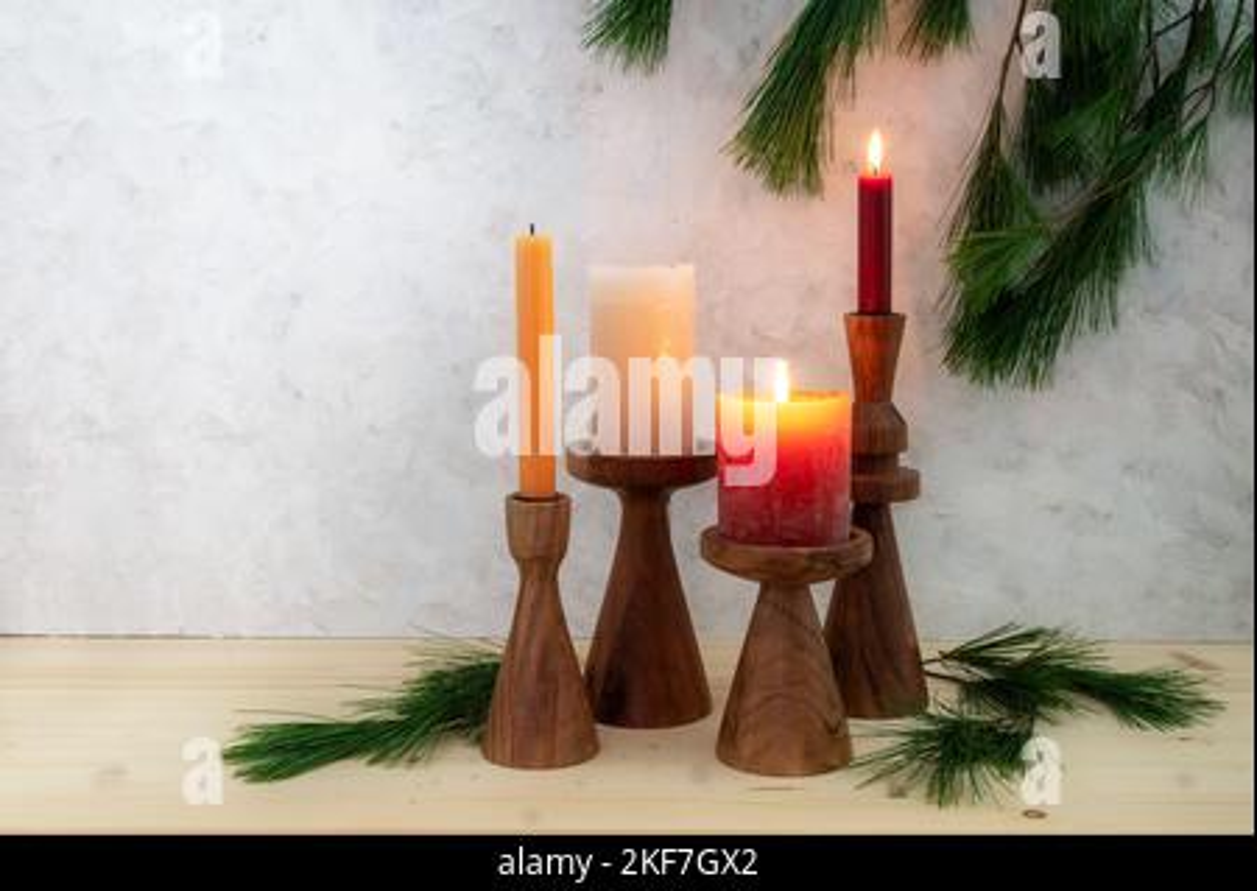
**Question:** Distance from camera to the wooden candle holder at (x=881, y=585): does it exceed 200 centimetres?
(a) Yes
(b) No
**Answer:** b

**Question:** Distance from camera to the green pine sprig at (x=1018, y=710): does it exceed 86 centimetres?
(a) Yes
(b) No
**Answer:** a

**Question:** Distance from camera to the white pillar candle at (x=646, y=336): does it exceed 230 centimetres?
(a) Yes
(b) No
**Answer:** b

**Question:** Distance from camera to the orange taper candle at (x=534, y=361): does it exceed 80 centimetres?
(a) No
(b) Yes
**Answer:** b

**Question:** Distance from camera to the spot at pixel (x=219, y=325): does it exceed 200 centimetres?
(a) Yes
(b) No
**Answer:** b

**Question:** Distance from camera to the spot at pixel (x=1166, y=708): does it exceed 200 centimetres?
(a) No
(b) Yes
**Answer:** a

